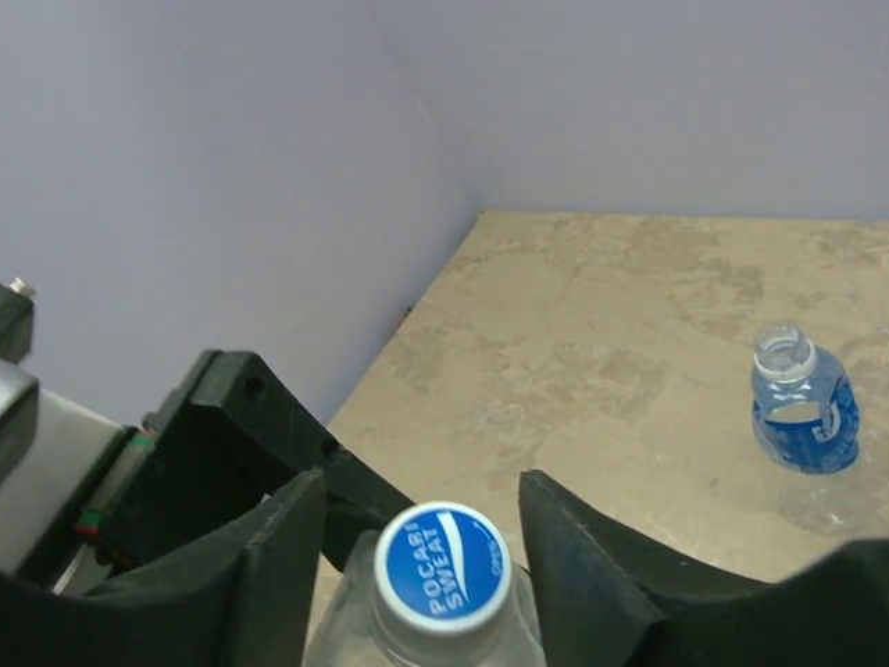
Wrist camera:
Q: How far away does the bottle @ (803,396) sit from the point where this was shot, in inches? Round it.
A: The camera is 14 in from the bottle @ (803,396).
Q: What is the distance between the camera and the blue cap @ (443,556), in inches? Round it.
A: I'd say 5 in.
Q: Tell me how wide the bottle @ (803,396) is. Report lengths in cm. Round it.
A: It measures about 6 cm.
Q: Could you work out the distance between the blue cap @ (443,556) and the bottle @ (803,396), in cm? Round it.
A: Approximately 31 cm.
